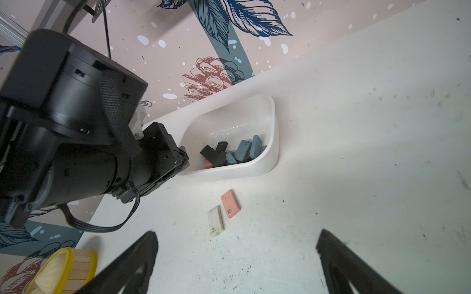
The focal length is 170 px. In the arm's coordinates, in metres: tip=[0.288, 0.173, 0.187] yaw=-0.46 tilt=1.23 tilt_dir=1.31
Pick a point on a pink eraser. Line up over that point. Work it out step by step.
Pink eraser: pixel (230, 203)
Where the gripper would land: (303, 273)
Gap right in the image ≈ -0.106 m
Gap up in the image ≈ 0.104 m
Image right, in the arm's axes = (cos(yaw), sin(yaw)) = (cos(-0.46), sin(-0.46)) = (0.896, -0.444)
Image up, in the arm's axes = (-sin(yaw), cos(yaw)) = (0.444, 0.896)
Move = gap right × image right + gap up × image up = -0.106 × (0.896, -0.444) + 0.104 × (0.444, 0.896) = (-0.049, 0.140) m
Goal = tip + move = (0.288, 0.173) + (-0.049, 0.140) = (0.239, 0.313) m
Length of the move = √((-0.049)² + 0.140²) = 0.148 m
Lined up before moving (within 0.02 m)? 0.148 ≥ 0.02, so no
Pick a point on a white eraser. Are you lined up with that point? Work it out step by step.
White eraser: pixel (216, 220)
Where the gripper would land: (303, 273)
Gap right in the image ≈ -0.136 m
Gap up in the image ≈ 0.079 m
Image right, in the arm's axes = (cos(yaw), sin(yaw)) = (cos(-0.46), sin(-0.46)) = (0.896, -0.444)
Image up, in the arm's axes = (-sin(yaw), cos(yaw)) = (0.444, 0.896)
Move = gap right × image right + gap up × image up = -0.136 × (0.896, -0.444) + 0.079 × (0.444, 0.896) = (-0.087, 0.131) m
Goal = tip + move = (0.288, 0.173) + (-0.087, 0.131) = (0.201, 0.304) m
Length of the move = √((-0.087)² + 0.131²) = 0.157 m
Lined up (within 0.02 m)? 0.157 ≥ 0.02, so no
